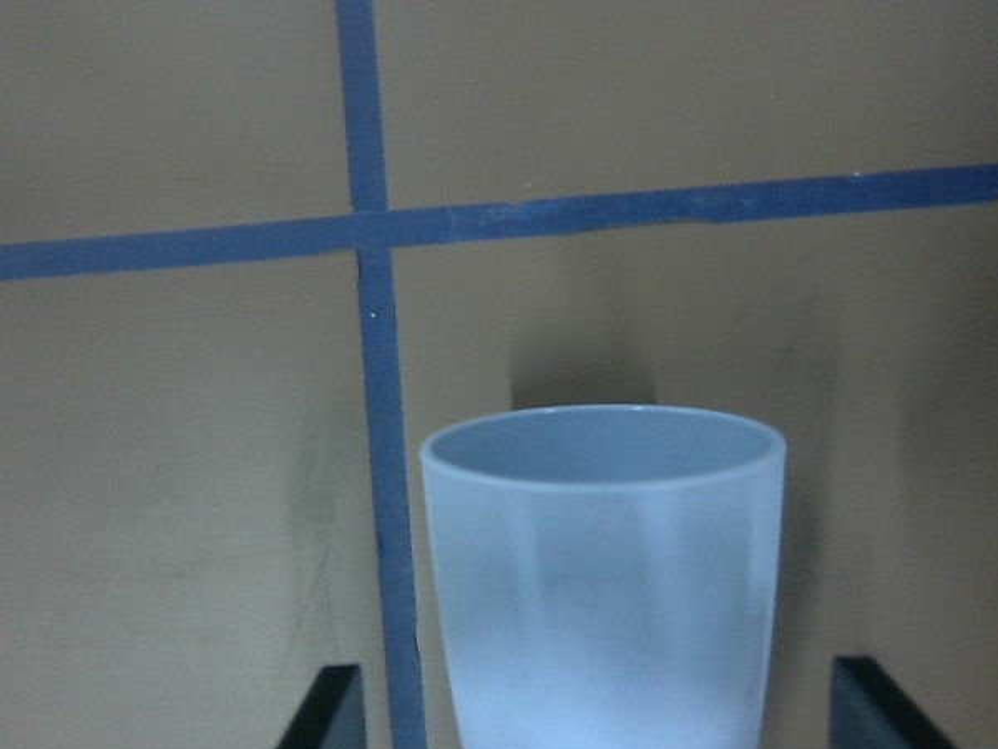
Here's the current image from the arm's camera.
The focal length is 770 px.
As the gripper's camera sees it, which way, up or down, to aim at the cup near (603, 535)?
Up

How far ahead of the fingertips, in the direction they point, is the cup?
About 1.8 centimeters

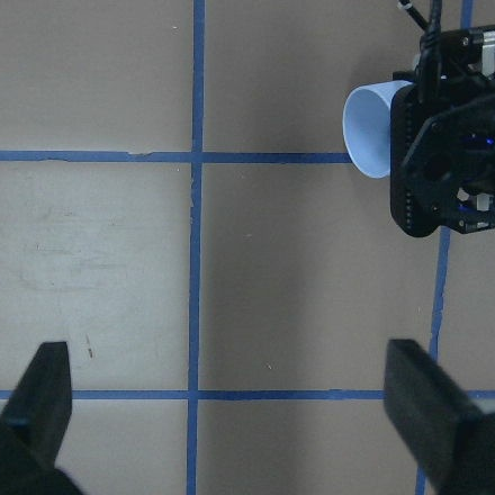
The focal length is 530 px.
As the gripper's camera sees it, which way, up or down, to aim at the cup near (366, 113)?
Up

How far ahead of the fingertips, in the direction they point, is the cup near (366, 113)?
About 32.1 centimeters

